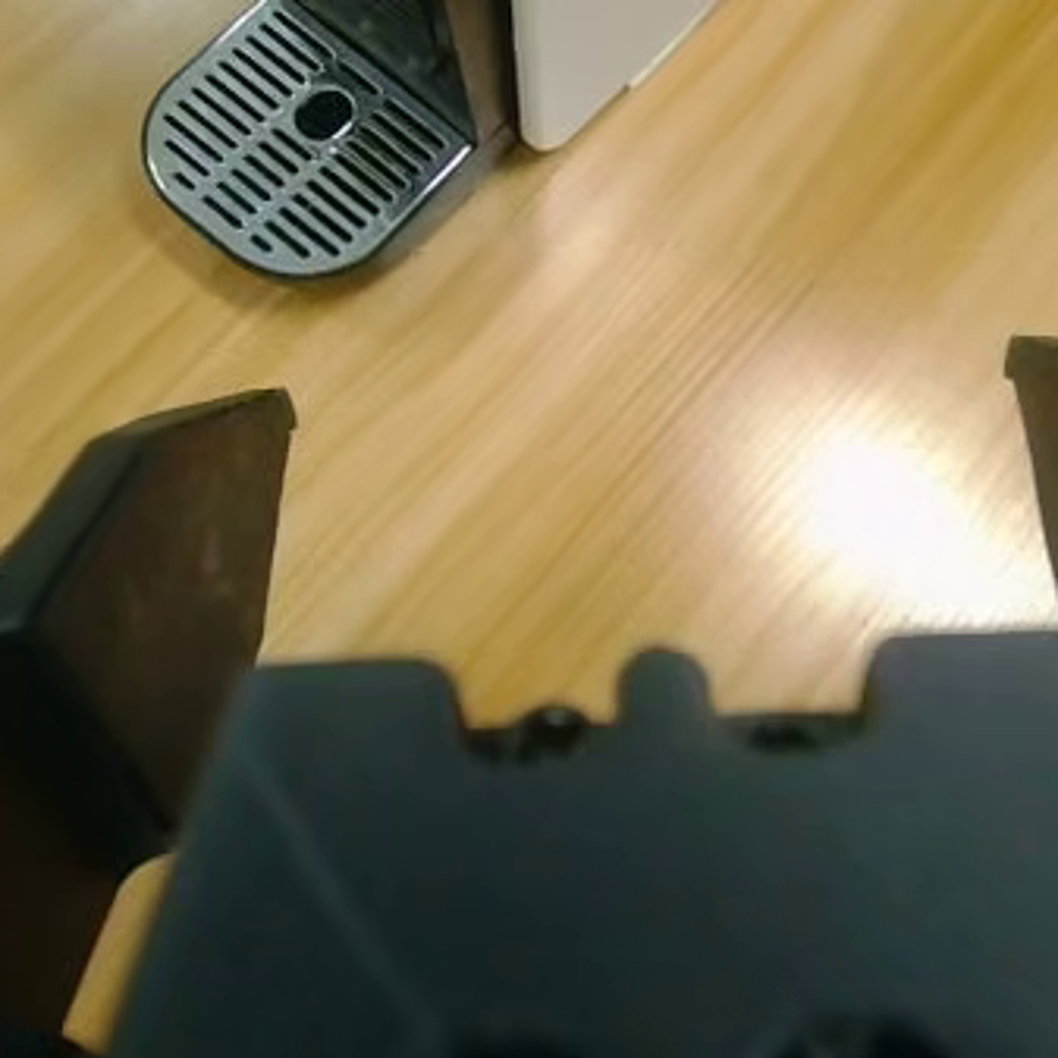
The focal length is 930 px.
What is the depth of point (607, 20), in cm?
28.0
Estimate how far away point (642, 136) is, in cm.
33.0
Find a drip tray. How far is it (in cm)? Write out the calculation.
Pixel: (290, 149)
Edge pixels: (186, 69), (398, 232)
Apparent size = sqrt((398 - 186)^2 + (232 - 69)^2) = 267 px
Physical size: about 8.4 cm
Distance from the camera = focal length * physical size / apparent size = 930 * 8.4 / 267 = 29.3 cm
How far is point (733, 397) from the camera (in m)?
0.314
